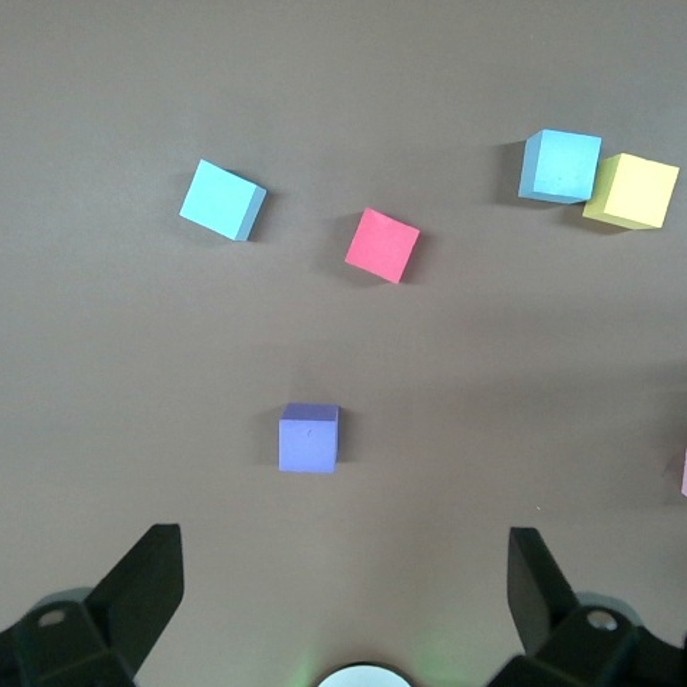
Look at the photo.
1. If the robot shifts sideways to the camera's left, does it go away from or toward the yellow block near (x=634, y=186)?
away from
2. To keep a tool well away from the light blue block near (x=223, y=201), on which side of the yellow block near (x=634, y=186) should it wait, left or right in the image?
right
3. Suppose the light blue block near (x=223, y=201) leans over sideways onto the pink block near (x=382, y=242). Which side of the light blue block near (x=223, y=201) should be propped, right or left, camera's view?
right
